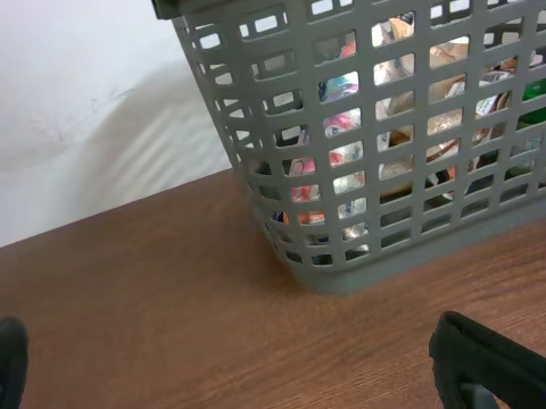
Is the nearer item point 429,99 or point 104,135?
point 429,99

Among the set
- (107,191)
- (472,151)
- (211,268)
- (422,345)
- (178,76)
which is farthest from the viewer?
(107,191)

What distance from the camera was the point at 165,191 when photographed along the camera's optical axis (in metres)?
0.615

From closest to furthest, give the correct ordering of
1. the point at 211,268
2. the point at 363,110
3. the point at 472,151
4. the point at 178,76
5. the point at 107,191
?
1. the point at 363,110
2. the point at 472,151
3. the point at 211,268
4. the point at 178,76
5. the point at 107,191

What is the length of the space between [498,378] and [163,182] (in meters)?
0.596

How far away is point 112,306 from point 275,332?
0.636ft

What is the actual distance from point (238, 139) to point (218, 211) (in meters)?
0.264

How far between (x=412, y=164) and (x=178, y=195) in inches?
15.83

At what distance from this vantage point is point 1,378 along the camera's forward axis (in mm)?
69

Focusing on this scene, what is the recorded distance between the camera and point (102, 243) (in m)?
0.512

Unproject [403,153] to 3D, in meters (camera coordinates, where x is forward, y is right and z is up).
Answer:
(0.261, 0.089, 0.035)

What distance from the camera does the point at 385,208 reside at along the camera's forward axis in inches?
11.20

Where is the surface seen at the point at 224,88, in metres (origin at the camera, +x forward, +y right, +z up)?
(0.228, -0.030, 0.072)

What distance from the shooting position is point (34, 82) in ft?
1.608

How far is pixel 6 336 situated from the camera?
7.1 cm

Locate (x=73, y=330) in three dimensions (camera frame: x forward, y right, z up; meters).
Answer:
(0.371, -0.210, -0.132)

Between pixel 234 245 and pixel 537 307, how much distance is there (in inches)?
11.28

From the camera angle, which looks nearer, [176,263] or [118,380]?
[118,380]

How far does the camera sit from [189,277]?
0.404m

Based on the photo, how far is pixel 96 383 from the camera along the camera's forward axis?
30.8 cm

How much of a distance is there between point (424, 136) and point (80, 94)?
0.475 m

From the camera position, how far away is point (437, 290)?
1.046ft

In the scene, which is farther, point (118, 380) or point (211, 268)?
point (211, 268)
